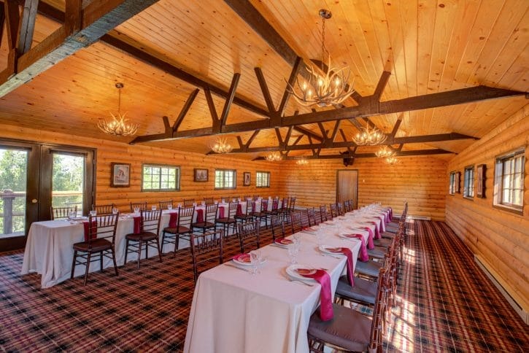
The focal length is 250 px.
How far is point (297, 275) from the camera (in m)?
2.073
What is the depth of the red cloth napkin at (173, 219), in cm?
519.1
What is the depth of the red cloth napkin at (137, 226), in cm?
452.3
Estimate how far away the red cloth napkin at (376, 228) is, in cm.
483.2
